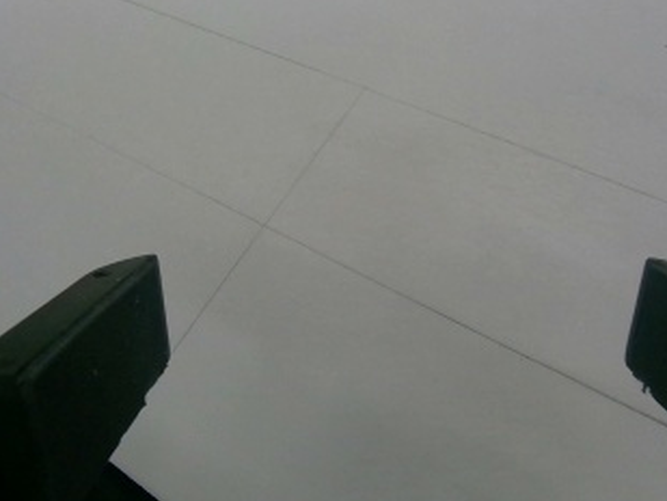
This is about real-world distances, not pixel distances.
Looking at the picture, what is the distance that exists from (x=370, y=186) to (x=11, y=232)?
17.0 centimetres

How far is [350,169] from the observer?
0.731ft

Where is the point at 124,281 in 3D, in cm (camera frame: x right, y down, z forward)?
(-3.4, 0.5, 7.8)

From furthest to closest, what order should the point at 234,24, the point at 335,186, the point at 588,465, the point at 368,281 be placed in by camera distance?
the point at 234,24, the point at 335,186, the point at 368,281, the point at 588,465

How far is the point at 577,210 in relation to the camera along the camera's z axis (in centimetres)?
20.1

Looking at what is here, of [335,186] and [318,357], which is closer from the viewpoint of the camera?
[318,357]

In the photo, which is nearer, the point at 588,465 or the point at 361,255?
the point at 588,465

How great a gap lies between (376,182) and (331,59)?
3.34 inches

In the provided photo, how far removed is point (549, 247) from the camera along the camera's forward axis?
0.195 meters

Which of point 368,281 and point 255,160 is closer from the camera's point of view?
point 368,281

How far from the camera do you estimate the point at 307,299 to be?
0.196 meters

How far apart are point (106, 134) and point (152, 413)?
0.147 m

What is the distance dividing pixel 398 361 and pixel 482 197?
0.084m

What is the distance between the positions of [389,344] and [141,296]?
12.0cm

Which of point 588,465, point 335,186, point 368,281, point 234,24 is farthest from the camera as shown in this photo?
point 234,24

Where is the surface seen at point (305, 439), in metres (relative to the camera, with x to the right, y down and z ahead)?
(-0.010, 0.069, 0.173)

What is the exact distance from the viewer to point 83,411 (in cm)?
6.4

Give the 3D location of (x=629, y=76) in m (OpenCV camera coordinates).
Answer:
(0.151, -0.089, 0.231)

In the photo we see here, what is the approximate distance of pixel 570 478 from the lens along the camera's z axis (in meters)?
0.157

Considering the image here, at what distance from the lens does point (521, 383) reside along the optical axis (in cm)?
17.3

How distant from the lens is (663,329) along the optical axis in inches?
3.14

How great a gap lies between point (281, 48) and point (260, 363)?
0.577ft

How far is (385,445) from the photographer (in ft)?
0.554
